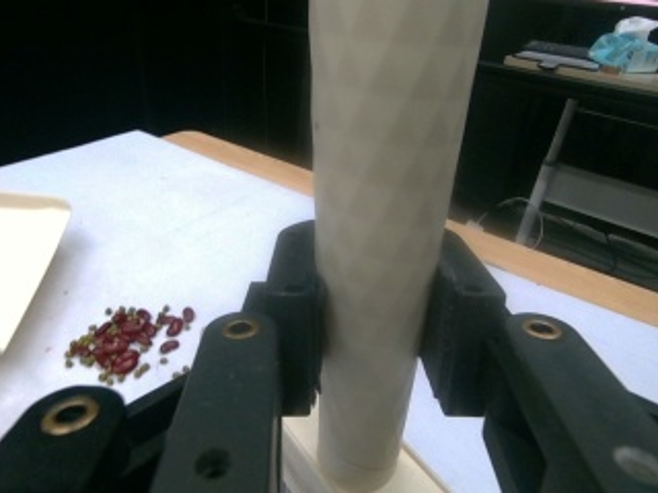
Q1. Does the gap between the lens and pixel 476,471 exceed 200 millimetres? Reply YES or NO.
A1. YES

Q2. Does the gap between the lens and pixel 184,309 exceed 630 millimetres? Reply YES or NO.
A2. NO

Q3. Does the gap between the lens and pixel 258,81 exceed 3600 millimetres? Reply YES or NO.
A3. NO

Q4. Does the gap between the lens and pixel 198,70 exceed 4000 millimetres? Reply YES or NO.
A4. NO

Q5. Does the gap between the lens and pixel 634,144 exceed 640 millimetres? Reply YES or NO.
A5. YES

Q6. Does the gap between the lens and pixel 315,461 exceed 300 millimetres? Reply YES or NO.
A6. NO

